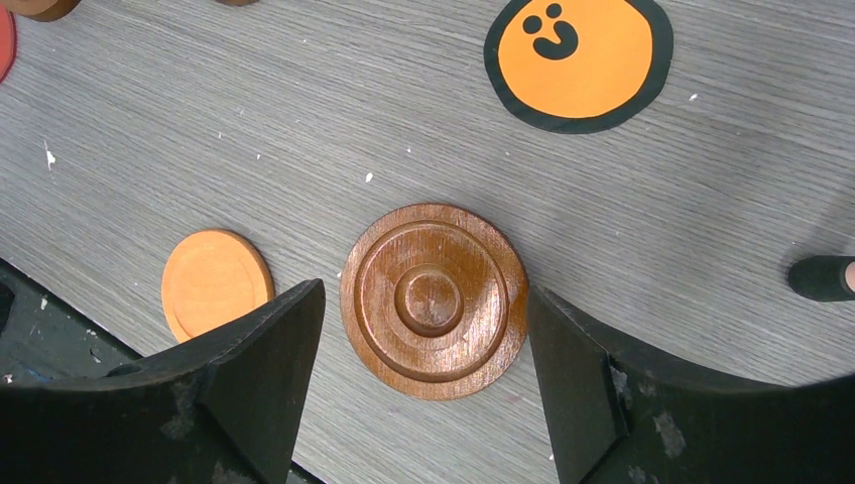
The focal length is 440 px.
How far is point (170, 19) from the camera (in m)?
0.300
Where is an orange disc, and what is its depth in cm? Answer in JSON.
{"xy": [218, 282], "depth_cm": 28.8}
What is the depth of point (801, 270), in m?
0.187
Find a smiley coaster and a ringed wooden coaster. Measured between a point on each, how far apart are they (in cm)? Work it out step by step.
Smiley coaster: pixel (577, 52), depth ≈ 22.0 cm
Ringed wooden coaster: pixel (435, 282), depth ≈ 24.1 cm
Offset in the image plane ≈ 13.9 cm
Depth offset = 24.1 − 22.0 = 2.1 cm
Straight-line distance = √(offset in the image plane² + depth offset²) = √(13.9² + 2.1²) = 14.1 cm
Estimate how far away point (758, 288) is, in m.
0.202
